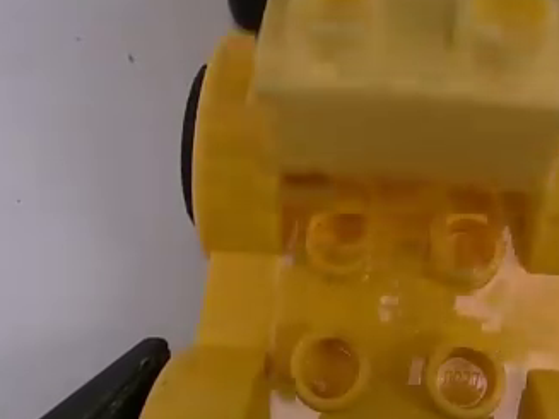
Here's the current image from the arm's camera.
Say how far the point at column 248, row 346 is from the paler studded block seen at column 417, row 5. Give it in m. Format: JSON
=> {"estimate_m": 0.047}
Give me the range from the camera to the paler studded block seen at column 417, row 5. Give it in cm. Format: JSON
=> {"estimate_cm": 6.8}
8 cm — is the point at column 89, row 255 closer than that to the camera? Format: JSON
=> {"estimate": false}
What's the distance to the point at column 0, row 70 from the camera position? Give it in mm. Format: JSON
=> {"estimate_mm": 126}
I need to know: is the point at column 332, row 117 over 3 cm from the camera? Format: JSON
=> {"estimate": true}
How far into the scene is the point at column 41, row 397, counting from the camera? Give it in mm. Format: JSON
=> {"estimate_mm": 107}
